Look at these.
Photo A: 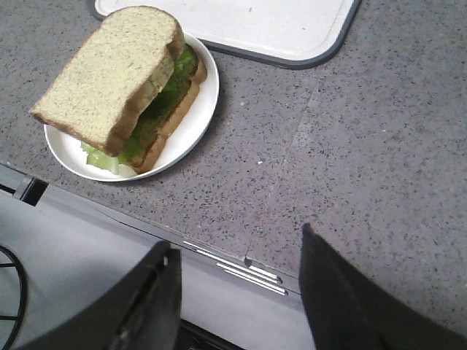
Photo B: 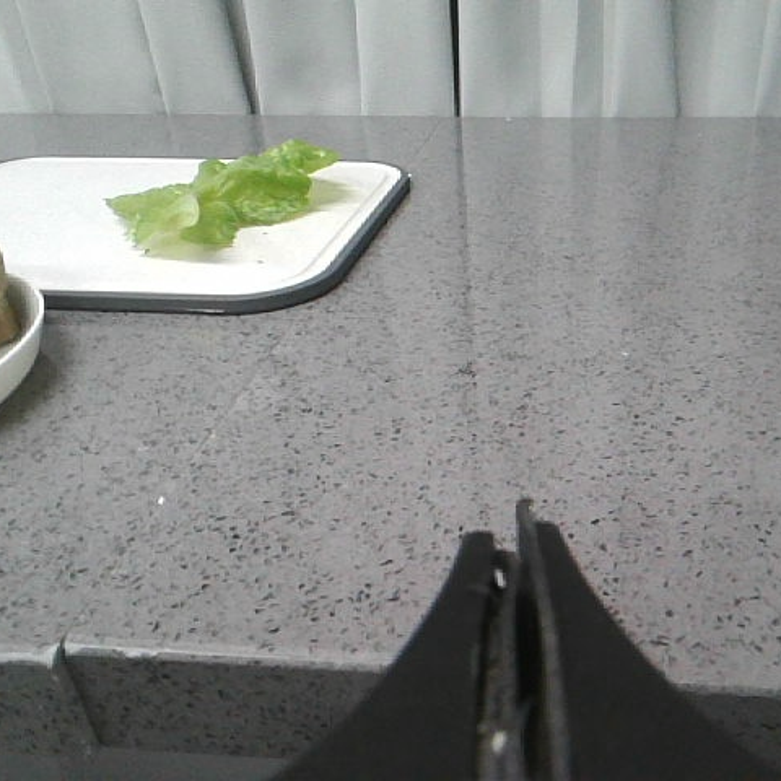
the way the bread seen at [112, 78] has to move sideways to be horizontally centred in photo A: right.
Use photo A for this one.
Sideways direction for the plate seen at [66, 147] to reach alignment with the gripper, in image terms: right.
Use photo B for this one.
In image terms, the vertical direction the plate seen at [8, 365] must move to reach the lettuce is up.
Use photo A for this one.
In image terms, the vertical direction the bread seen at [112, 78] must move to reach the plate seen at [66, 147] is down.
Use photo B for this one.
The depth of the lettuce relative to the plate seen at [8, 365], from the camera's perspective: farther.
